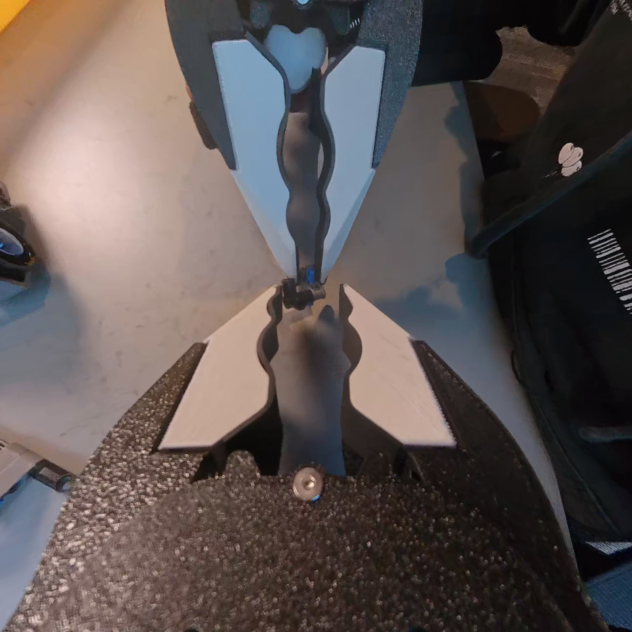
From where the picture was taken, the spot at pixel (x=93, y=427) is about 13.3 cm away.
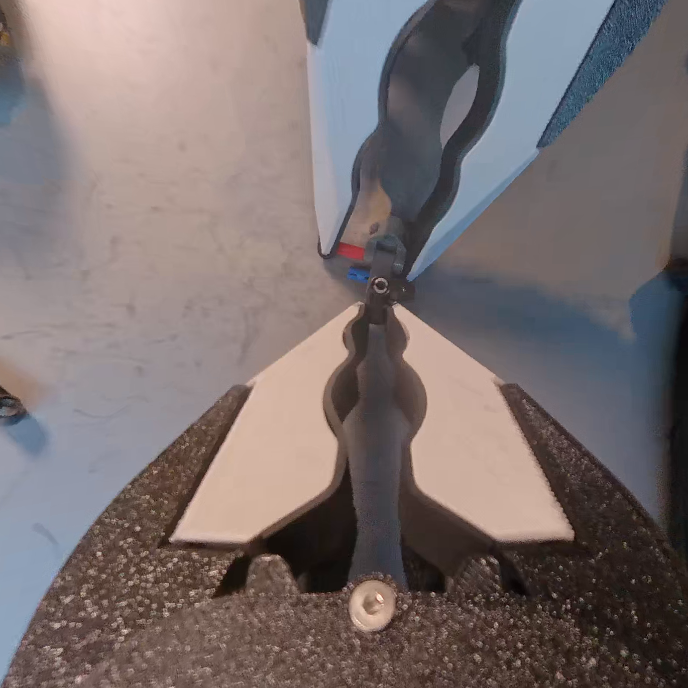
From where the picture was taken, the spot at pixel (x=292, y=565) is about 7.0 cm away.
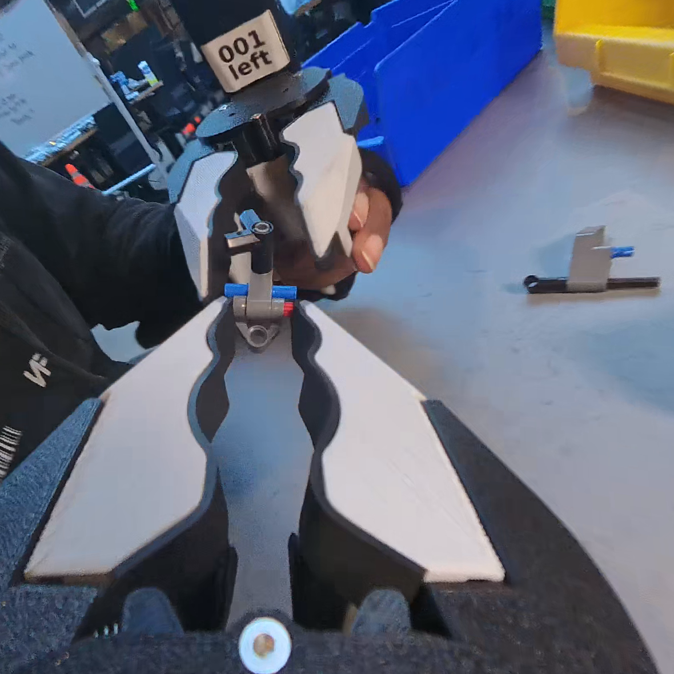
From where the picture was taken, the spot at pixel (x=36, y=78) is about 242.0 cm away.
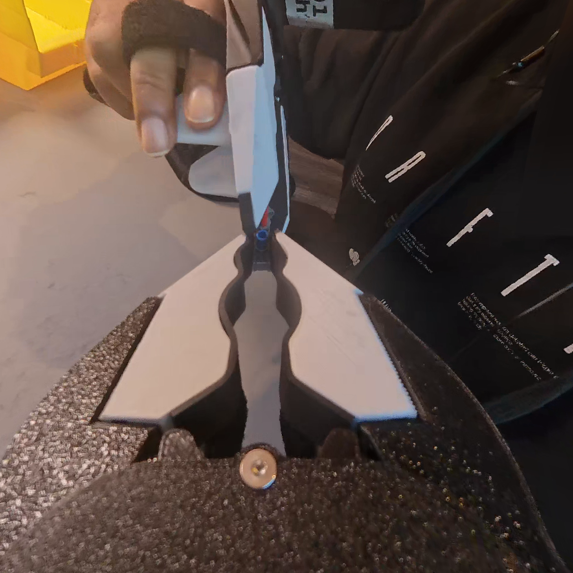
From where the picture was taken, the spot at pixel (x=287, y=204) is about 16.5 cm away.
